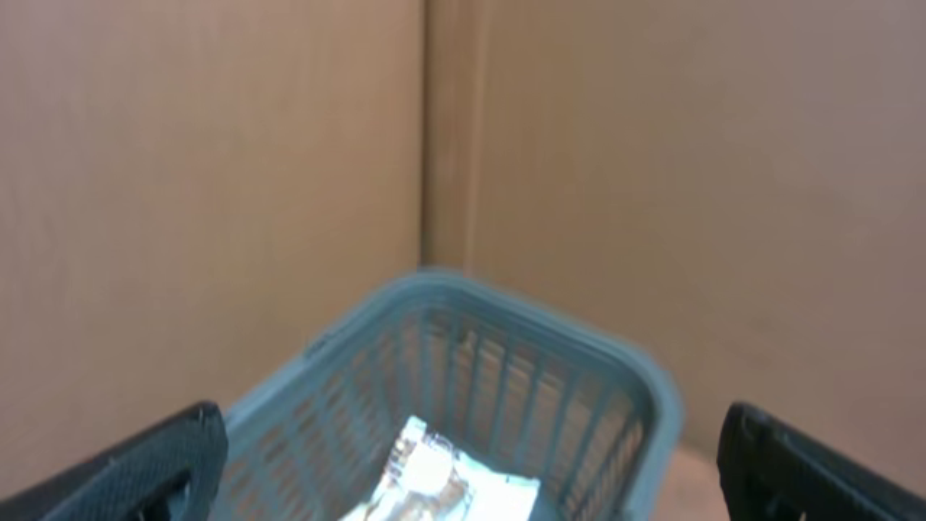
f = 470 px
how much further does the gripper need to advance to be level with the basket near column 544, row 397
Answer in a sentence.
The fingertips would draw even with the basket after a forward move of 31 cm.
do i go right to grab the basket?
Yep.
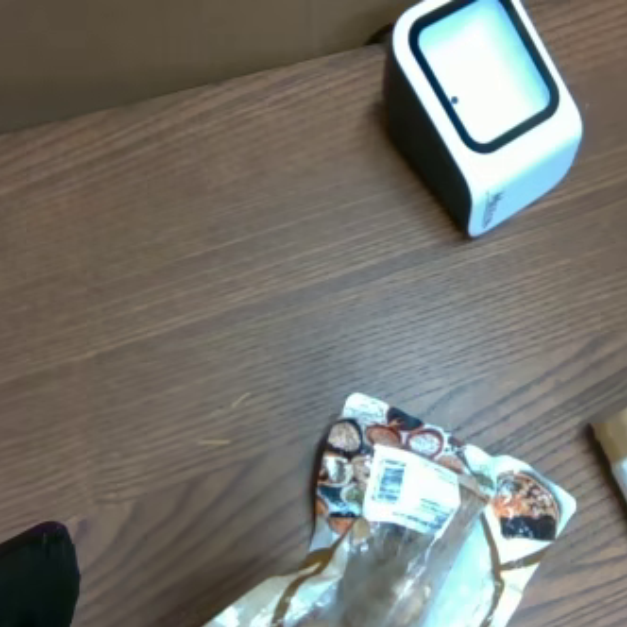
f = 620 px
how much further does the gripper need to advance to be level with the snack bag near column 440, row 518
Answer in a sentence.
The fingertips would draw even with the snack bag after a forward move of 17 cm.
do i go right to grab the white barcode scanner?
Yep.
